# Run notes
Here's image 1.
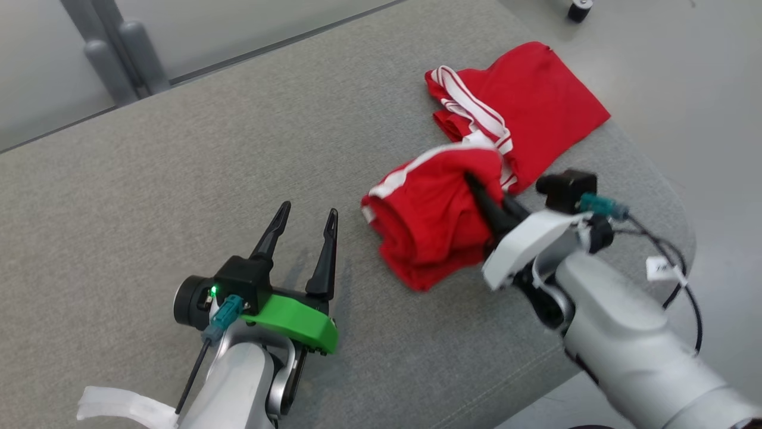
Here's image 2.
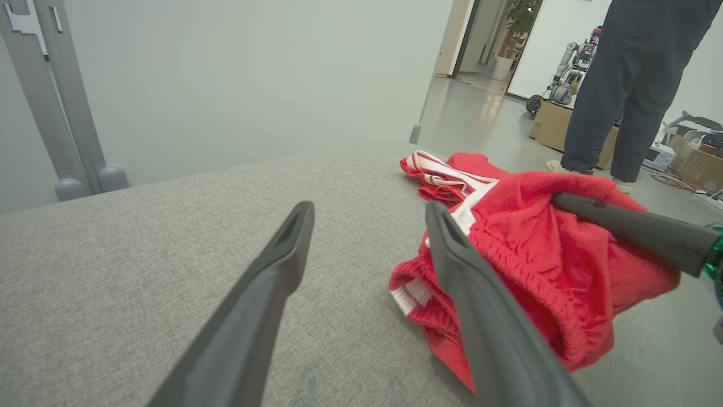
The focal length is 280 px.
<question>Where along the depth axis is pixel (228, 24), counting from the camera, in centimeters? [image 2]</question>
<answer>It's roughly 51.5 centimetres from the lens.</answer>
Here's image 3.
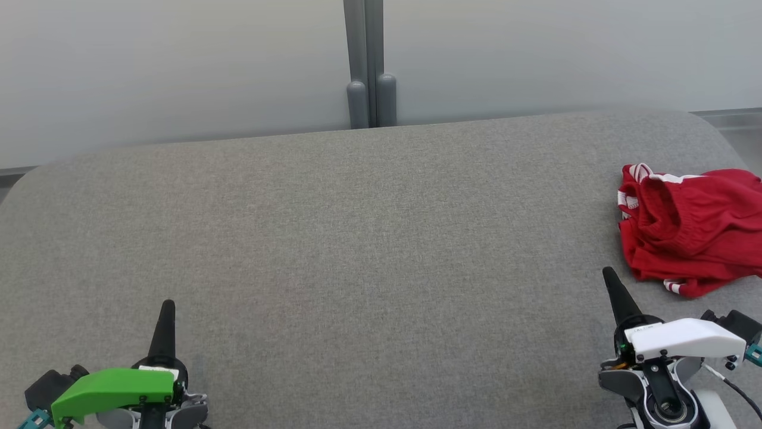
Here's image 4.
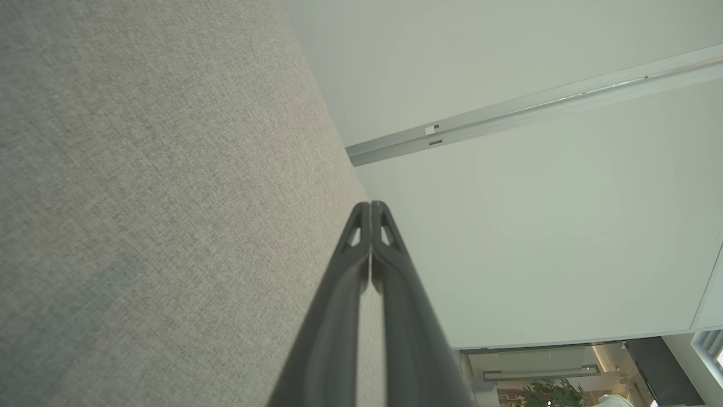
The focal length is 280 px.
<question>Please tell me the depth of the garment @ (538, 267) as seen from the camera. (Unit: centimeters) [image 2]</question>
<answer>Its depth is about 15.5 centimetres.</answer>
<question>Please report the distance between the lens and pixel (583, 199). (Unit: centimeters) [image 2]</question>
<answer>Its depth is about 17.5 centimetres.</answer>
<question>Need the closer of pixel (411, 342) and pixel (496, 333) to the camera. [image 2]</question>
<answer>Pixel (496, 333) is nearer.</answer>
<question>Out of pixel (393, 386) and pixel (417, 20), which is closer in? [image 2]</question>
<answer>Pixel (393, 386) is the nearer one.</answer>
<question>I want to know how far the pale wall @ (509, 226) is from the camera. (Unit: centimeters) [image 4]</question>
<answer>I'd say 80.9 centimetres.</answer>
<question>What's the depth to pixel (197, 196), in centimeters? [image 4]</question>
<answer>16.2 centimetres, roughly.</answer>
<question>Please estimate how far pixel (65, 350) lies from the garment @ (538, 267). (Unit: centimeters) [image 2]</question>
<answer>They're about 26.1 centimetres apart.</answer>
